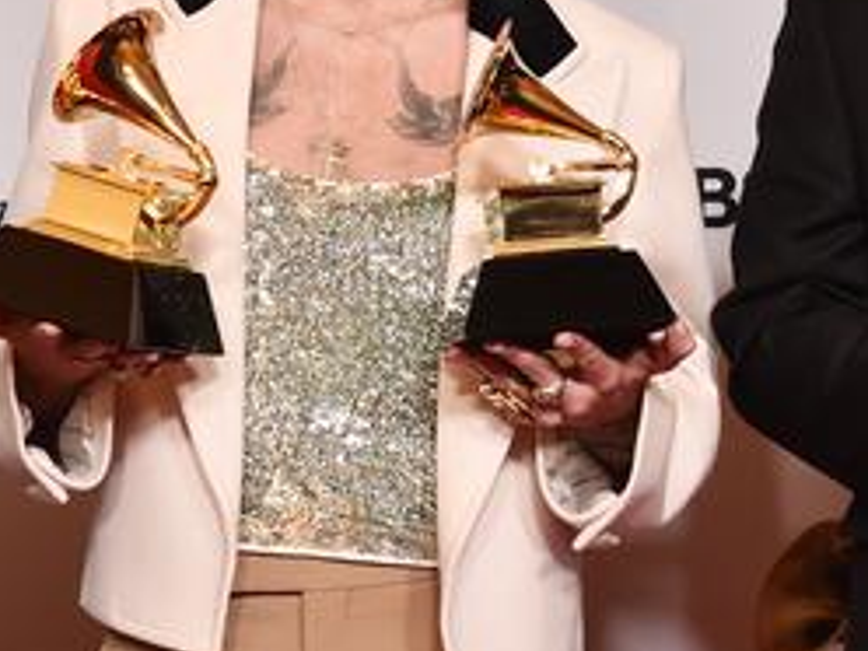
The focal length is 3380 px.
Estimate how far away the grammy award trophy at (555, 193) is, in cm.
276.4
